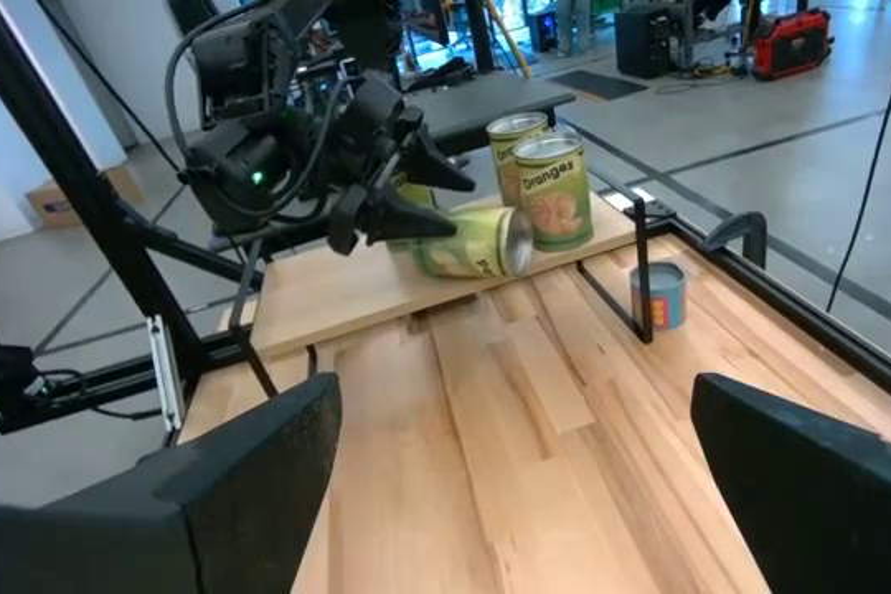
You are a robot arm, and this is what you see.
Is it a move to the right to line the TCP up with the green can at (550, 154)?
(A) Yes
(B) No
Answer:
(A) Yes
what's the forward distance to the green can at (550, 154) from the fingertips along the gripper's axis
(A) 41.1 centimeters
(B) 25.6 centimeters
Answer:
(A) 41.1 centimeters
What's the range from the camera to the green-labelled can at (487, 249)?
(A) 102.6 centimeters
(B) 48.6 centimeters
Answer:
(B) 48.6 centimeters
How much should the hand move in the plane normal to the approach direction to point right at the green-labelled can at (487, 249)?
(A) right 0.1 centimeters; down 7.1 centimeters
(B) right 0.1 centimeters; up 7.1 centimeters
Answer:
(A) right 0.1 centimeters; down 7.1 centimeters
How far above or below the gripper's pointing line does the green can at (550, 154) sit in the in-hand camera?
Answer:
Up 0.9 centimeters.
